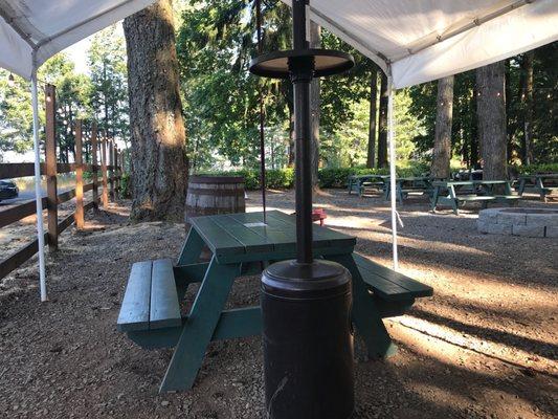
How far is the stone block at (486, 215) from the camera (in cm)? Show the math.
Edges: (478, 215), (497, 215)
Actual size ≈ 32.1 cm
Apparent size = 497 − 478 = 19 px
Focal length ≈ 460 px
Depth = focal length × actual size ÷ apparent size = 460 × 32.1 ÷ 19 = 777.2 cm
